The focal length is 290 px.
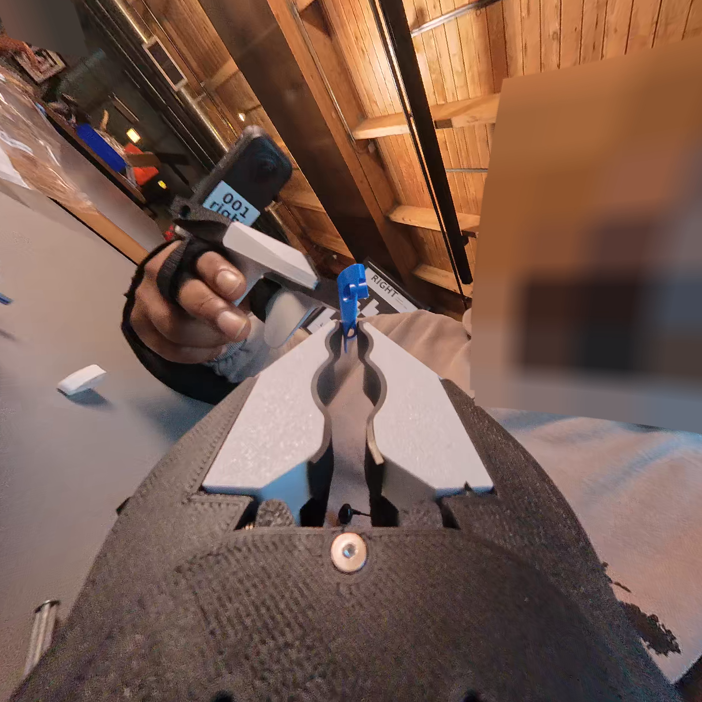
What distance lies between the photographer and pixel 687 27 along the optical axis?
154.3 centimetres

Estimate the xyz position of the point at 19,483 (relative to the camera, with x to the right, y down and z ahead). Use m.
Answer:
(-0.134, 0.054, 0.119)

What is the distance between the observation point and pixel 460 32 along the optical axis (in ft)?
7.68

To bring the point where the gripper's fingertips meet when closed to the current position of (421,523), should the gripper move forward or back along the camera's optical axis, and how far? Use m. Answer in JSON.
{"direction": "back", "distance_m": 0.095}

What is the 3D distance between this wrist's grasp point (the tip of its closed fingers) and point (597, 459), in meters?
0.25

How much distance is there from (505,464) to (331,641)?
0.05m

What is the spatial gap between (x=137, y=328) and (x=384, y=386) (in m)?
0.20

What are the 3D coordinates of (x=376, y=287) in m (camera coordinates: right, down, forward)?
(0.075, -0.189, 0.871)

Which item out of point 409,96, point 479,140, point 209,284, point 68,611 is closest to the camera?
point 68,611

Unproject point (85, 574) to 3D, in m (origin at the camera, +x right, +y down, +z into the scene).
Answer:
(-0.101, 0.085, 0.112)

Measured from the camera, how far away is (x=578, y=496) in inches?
9.06

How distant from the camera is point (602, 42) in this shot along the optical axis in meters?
1.81

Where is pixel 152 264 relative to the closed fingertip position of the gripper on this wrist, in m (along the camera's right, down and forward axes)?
(-0.135, -0.044, 0.048)

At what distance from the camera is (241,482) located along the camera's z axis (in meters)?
0.07

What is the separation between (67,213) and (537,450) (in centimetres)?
73.3

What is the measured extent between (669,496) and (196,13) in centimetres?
664.8

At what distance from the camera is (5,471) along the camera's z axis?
11.9 centimetres

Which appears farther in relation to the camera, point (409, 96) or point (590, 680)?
point (409, 96)

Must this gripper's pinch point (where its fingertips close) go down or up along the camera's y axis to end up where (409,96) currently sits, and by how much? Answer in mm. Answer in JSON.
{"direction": "up", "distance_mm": 2201}

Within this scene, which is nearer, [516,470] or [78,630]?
[78,630]

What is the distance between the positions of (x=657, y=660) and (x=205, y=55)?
7062mm

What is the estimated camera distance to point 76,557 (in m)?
0.12

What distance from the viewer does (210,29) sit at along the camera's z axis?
4.18 metres

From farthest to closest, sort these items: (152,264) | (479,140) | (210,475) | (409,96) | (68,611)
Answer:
(479,140) → (409,96) → (152,264) → (68,611) → (210,475)

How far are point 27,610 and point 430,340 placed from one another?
358 mm

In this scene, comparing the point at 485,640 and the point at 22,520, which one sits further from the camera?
the point at 22,520

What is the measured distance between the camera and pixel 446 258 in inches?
183.94
